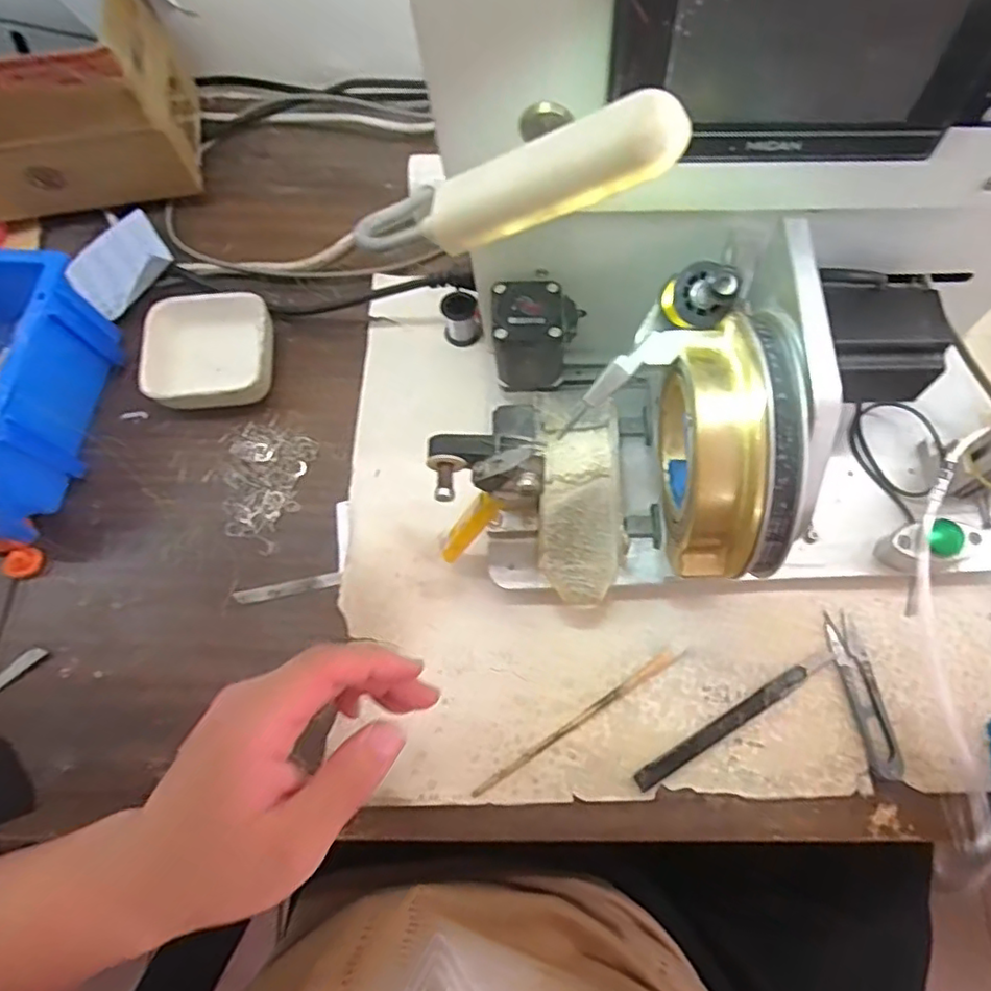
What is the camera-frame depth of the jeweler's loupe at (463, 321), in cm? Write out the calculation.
Edges: (461, 289), (461, 347)
True size across the line of sight ~ 4.3 cm
Size in the image = 347 - 289 = 58 px
Focal length ~ 650 px
Distance from the camera = focal length * true size / size in the image = 650 * 4.3 / 58 = 48.2 cm
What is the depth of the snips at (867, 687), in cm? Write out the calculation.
Edges: (833, 615), (890, 782)
True size across the line of sight ~ 11.2 cm
Size in the image = sqrt((890 - 833)**2 + (782 - 615)**2) = 176 px
Distance from the camera = focal length * true size / size in the image = 650 * 11.2 / 176 = 41.4 cm
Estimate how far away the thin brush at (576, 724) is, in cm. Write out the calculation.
Edges: (471, 797), (676, 651)
True size across the line of sight ~ 15.8 cm
Size in the image = sqrt((676 - 471)**2 + (797 - 651)**2) = 252 px
Distance from the camera = focal length * true size / size in the image = 650 * 15.8 / 252 = 40.8 cm
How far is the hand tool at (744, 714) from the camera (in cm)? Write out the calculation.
Edges: (636, 785), (829, 653)
True size across the line of sight ~ 14.7 cm
Size in the image = sqrt((829 - 636)**2 + (785 - 653)**2) = 234 px
Distance from the camera = focal length * true size / size in the image = 650 * 14.7 / 234 = 40.8 cm
